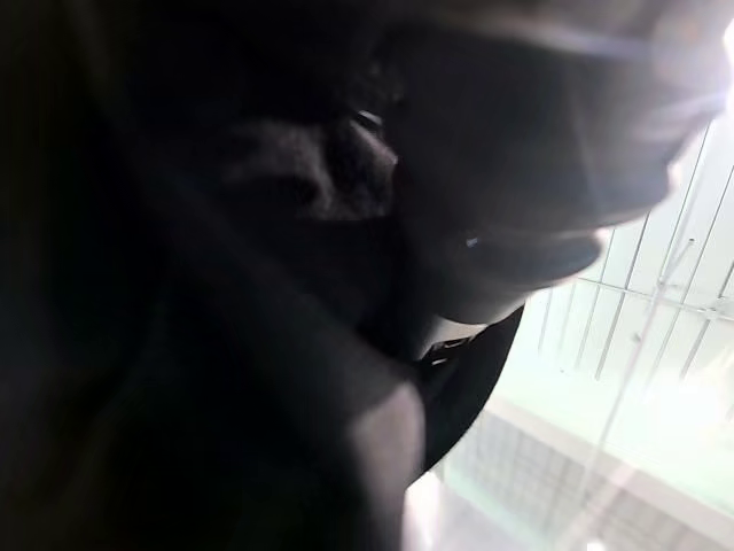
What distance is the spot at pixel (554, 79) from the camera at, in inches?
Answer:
2.0 inches
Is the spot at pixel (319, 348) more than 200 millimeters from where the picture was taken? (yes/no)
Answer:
no
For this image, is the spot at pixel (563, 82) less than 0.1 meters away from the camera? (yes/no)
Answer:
yes
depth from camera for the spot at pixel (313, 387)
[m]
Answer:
0.069 meters
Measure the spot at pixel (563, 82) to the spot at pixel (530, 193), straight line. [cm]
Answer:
1.6 centimeters
